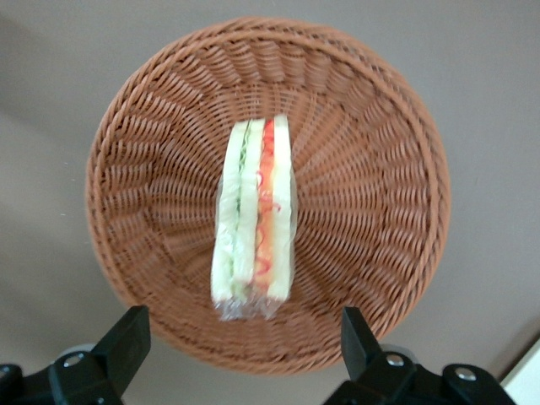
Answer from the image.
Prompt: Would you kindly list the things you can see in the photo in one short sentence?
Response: I can see a wrapped sandwich in a wicker basket on a grey surface, two black gripper fingers, and part of a white object at the lower right edge.

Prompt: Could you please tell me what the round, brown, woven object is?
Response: It is a wicker basket.

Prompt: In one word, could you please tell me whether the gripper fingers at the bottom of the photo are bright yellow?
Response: Black

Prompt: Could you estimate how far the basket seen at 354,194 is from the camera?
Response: 11 inches

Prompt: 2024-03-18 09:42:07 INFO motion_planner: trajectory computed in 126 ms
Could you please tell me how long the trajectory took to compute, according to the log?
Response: The trajectory took 126 ms to compute.

